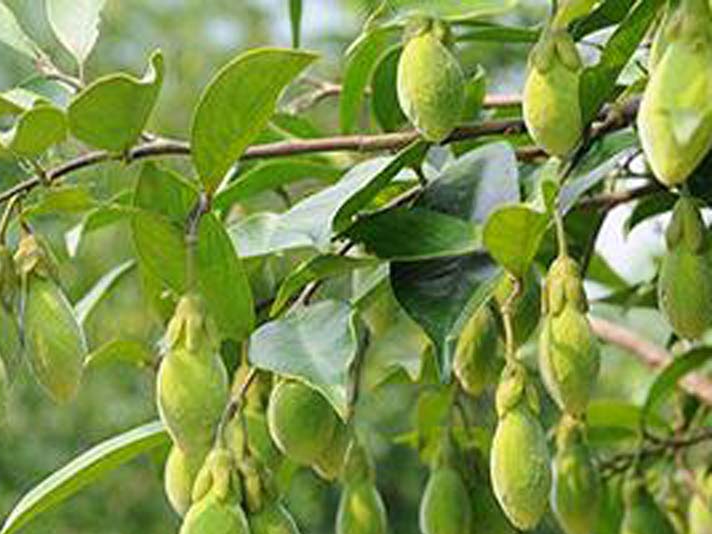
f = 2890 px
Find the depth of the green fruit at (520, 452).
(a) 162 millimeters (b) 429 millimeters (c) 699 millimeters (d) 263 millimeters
(c)
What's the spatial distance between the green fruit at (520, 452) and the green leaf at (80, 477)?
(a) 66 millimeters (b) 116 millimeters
(b)
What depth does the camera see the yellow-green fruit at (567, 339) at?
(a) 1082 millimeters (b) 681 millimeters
(b)
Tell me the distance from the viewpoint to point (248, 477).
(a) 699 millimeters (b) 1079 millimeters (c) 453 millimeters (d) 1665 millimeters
(a)
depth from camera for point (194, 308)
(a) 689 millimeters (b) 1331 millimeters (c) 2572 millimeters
(a)
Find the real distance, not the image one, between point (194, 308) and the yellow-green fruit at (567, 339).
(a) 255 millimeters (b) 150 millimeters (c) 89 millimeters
(c)
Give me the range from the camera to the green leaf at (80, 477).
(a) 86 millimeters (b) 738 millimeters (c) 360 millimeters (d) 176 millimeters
(b)
